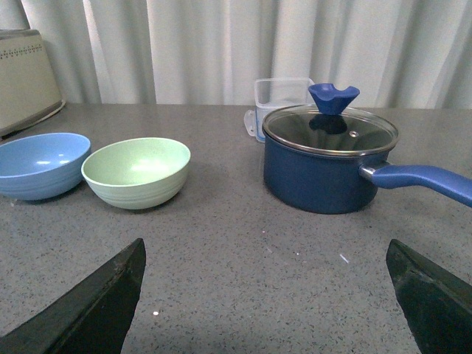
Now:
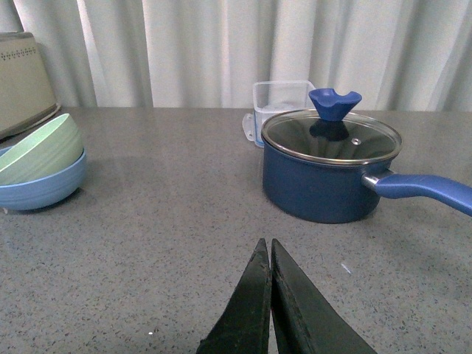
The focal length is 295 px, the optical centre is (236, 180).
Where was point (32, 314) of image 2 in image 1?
[43, 295]
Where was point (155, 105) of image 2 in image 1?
[158, 102]
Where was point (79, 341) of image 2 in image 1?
hidden
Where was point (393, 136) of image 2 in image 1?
[390, 130]
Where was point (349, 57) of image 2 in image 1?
[349, 55]
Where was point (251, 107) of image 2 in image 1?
[253, 103]
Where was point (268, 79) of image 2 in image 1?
[270, 76]
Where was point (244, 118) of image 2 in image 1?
[246, 114]
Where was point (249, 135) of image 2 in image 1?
[251, 130]
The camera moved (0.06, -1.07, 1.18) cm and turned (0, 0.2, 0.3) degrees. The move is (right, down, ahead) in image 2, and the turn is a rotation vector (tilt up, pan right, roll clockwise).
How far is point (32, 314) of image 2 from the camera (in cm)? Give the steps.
Same point in image 1: (43, 295)
Lens distortion: small
Without the rotation = (43, 295) rotated by (0, -0.2, -0.3) degrees = (42, 296)
Parallax in y = 296 − 314 = -18 px
Pixels from centre = 296 − 180 = 116 px
Depth = (focal length × move down − pixels from centre × move ahead) ÷ parallax = (295 × (-1.07) − 116 × 1.18) ÷ (-18) = (-315.65 − 136.88) ÷ (-18) = -452.53 ÷ (-18) = 25.1 cm
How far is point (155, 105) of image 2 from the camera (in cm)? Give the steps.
Same point in image 1: (158, 102)
Lens distortion: small
Without the rotation = (158, 102) rotated by (0, -0.2, -0.3) degrees = (156, 102)
Parallax in y = 102 − 105 = -3 px, too small to triangulate
Depth by eye ≈ 76.3 cm
